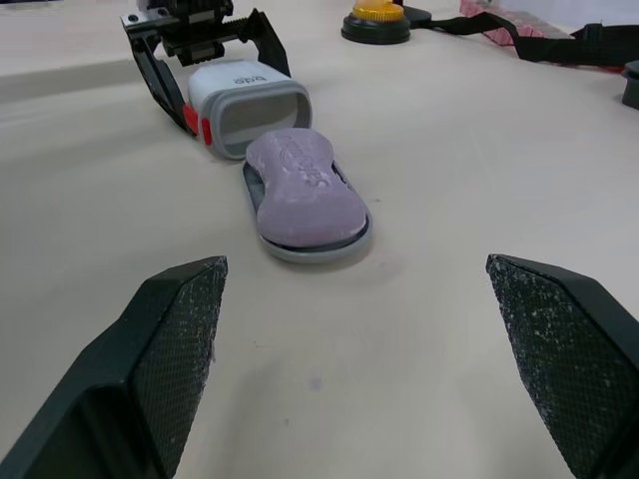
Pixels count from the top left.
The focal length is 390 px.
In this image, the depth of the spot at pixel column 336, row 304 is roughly 6.4 inches.
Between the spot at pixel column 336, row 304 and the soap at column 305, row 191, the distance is 2.1 inches.
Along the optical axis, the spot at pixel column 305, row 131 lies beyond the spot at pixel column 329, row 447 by 4.0 inches.
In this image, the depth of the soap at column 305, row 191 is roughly 7.0 inches.
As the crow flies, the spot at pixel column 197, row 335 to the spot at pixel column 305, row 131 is 6.4 inches.
